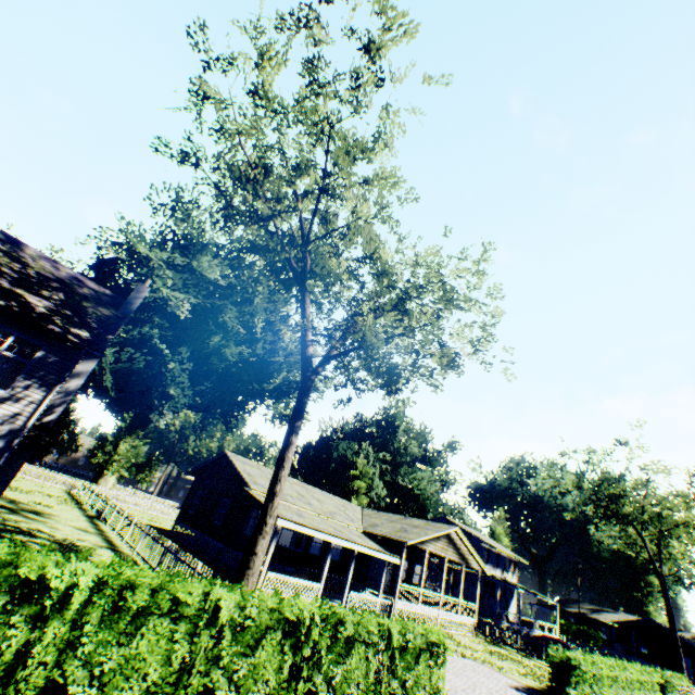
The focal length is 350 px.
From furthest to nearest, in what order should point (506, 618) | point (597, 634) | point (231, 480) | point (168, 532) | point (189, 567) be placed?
point (597, 634), point (506, 618), point (168, 532), point (231, 480), point (189, 567)

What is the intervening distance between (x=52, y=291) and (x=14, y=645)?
15.3 metres

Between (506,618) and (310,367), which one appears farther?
(506,618)

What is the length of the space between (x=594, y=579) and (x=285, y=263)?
101 metres

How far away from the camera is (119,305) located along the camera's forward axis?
1894 cm

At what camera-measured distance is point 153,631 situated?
5.64 m

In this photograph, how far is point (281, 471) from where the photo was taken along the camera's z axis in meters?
12.1

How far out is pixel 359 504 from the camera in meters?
50.2

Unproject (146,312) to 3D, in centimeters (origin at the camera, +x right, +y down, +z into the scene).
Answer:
(-2254, -395, 3888)

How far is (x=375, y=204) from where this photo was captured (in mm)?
11906

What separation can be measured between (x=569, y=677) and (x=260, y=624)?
16837mm

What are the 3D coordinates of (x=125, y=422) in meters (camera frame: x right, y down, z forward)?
(-45.97, 15.62, 71.94)

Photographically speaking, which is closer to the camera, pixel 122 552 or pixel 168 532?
pixel 122 552

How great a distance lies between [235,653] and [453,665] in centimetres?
1419

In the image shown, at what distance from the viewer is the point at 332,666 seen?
25.1 feet

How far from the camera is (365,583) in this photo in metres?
25.7

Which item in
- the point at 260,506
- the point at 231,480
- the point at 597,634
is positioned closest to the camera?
the point at 260,506

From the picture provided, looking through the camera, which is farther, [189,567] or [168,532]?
[168,532]

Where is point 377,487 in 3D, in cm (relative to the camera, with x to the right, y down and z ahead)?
(531, 2483, 6184)

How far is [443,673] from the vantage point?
10180mm

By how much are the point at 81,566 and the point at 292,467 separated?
201ft

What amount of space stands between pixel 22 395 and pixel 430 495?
184 feet

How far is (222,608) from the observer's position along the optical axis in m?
6.50
